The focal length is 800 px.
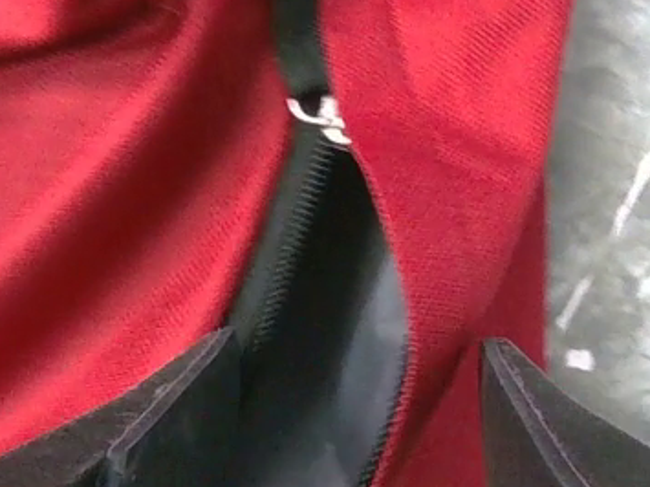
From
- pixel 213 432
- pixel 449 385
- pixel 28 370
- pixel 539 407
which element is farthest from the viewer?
pixel 28 370

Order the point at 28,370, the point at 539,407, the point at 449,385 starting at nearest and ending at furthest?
the point at 539,407, the point at 449,385, the point at 28,370

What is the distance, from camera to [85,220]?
189 mm

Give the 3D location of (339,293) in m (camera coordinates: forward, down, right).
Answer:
(0.189, 0.012, 0.004)

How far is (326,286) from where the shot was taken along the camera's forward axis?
0.619ft

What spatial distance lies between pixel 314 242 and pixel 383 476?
5.7cm

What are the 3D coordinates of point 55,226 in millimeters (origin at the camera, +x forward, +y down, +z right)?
(186, -4, -61)

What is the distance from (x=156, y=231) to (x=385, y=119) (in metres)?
0.06

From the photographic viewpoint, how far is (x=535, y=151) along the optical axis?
17.2 cm

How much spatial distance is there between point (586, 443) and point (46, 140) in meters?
0.16

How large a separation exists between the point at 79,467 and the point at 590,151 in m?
0.17

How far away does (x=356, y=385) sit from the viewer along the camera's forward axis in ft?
0.60

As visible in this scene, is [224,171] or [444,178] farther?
[224,171]

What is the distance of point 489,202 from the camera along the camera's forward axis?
16.9 centimetres

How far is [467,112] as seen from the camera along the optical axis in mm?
177

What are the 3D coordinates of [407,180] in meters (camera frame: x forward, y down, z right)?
(0.172, -0.014, 0.018)

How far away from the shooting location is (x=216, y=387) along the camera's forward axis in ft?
0.43

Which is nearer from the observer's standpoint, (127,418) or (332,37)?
(127,418)

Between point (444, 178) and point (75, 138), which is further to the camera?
point (75, 138)

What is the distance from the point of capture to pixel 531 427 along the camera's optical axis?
95 mm

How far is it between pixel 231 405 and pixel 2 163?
0.336 ft

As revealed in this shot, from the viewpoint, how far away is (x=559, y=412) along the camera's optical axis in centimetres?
10.0
